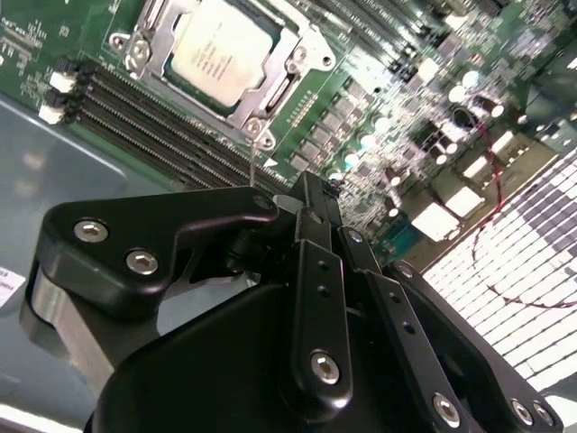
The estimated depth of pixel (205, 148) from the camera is 21cm.
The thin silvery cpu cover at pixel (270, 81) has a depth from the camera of 19cm.
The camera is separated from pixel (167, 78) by 19cm.
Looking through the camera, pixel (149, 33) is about 18cm away.
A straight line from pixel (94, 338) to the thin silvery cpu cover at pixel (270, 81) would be 16cm long.
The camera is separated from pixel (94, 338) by 6cm.
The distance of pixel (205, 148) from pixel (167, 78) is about 4cm.
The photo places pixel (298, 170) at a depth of 21cm.
